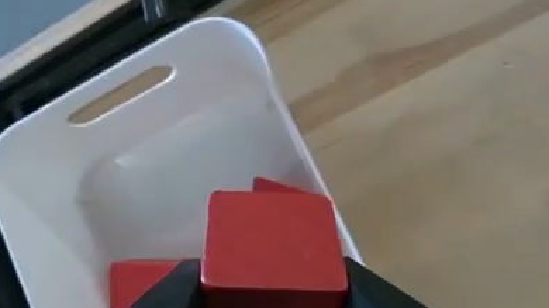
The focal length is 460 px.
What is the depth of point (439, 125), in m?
0.242
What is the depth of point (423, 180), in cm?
24.3
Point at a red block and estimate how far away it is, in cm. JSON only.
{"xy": [273, 279], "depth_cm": 9.0}
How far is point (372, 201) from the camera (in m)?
0.249
